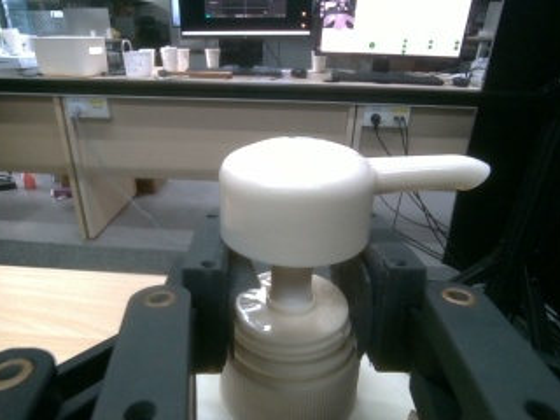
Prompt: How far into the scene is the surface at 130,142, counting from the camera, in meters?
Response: 1.53

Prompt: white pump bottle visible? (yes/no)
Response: Yes.

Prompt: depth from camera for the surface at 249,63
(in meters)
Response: 1.90

